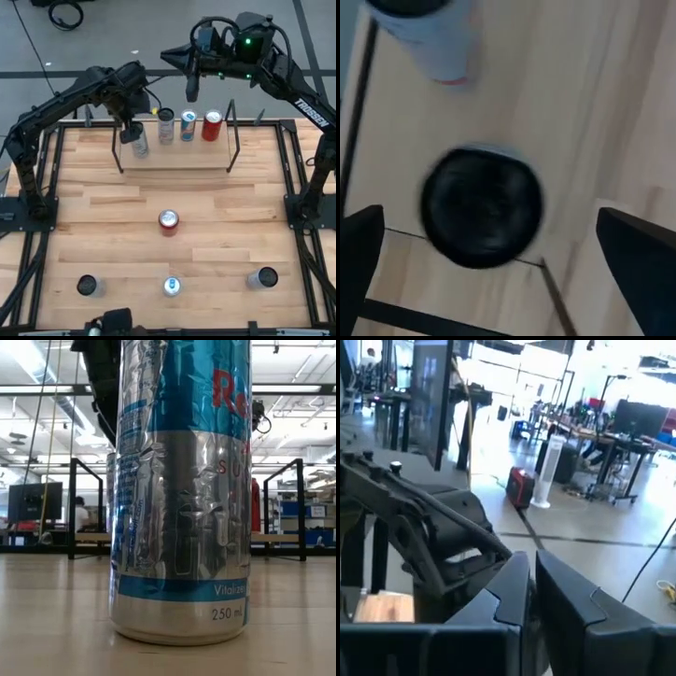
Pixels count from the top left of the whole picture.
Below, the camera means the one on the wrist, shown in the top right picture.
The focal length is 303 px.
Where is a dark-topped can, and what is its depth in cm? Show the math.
Location: (482, 205)
Endpoints: (421, 193), (538, 226)
Apparent size = √((538 - 421)² + (226 - 193)²) = 122 px
Actual size ≈ 5.2 cm
Depth = focal length · actual size / apparent size = 303 · 5.2 / 122 = 12.9 cm
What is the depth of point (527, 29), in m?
0.27
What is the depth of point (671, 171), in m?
0.31
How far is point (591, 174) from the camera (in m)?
0.32
